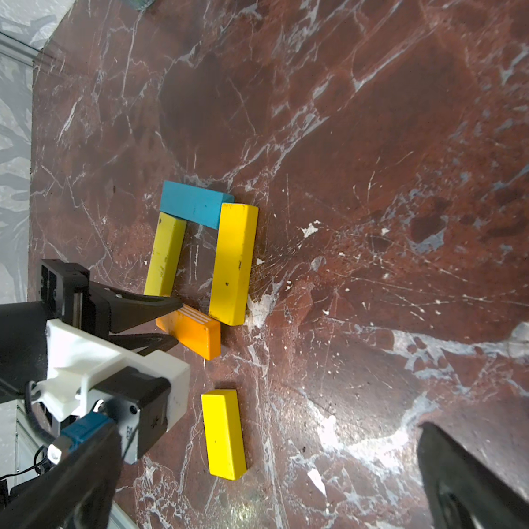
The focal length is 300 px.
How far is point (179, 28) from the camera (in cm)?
31.4
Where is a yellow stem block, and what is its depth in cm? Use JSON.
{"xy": [172, 226], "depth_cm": 29.1}
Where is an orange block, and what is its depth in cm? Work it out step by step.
Pixel: (187, 324)
Endpoints: (183, 344), (203, 313)
Size in pixels = sqrt((203 - 183)^2 + (344 - 313)^2) = 37 px
Actual size ≈ 3.4 cm
Depth = focal length * actual size / size in pixels = 300 * 3.4 / 37 = 27.6 cm
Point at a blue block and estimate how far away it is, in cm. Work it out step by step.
Pixel: (190, 203)
Endpoints: (192, 221), (200, 188)
Size in pixels = sqrt((200 - 192)^2 + (221 - 188)^2) = 34 px
Actual size ≈ 2.9 cm
Depth = focal length * actual size / size in pixels = 300 * 2.9 / 34 = 25.6 cm
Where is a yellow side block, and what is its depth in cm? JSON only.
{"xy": [222, 421], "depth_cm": 24.3}
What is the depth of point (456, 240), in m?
0.16
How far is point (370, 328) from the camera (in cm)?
18.4
